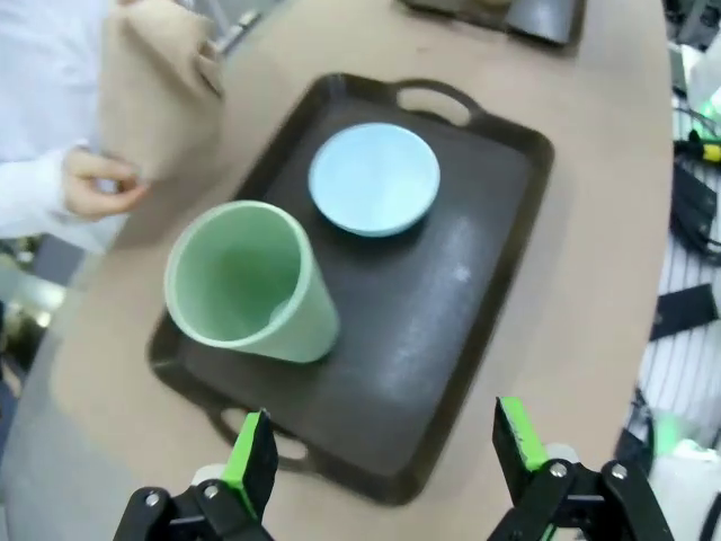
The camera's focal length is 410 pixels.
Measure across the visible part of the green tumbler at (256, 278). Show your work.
True span: about 8.4 cm
Edges: (242, 351), (270, 206)
Span in pixels = sqrt((270 - 242)^2 + (351 - 206)^2) = 148 px
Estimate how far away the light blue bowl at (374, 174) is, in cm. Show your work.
True span: about 11.6 cm
Edges: (309, 179), (438, 179)
Span in pixels = 438 - 309 = 129 px
Depth = focal length * true span / span in pixels = 410 * 11.6 / 129 = 36.9 cm
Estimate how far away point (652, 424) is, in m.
0.401
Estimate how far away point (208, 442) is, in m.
0.350
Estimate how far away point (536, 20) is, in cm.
47.8
